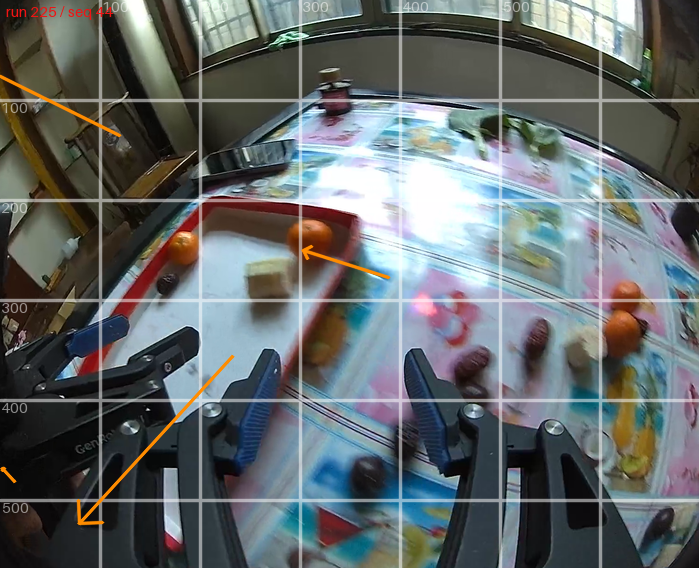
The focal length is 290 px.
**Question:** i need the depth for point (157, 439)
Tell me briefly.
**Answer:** Close to 6.2 cm.

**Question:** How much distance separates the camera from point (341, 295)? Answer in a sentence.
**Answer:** I'd estimate 22.7 cm.

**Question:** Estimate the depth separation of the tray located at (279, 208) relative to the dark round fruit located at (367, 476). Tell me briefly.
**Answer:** 13.9 cm.

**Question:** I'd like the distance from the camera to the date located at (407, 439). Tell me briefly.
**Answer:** Approximately 14.4 cm.

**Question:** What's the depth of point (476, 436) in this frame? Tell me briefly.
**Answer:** Roughly 6.7 cm from the viewpoint.

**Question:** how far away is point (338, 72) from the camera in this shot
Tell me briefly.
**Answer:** Approximately 40.5 cm.

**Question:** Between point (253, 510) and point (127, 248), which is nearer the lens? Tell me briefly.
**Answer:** Point (253, 510), I think.

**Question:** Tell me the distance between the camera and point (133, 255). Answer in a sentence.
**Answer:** That's 31.5 cm.

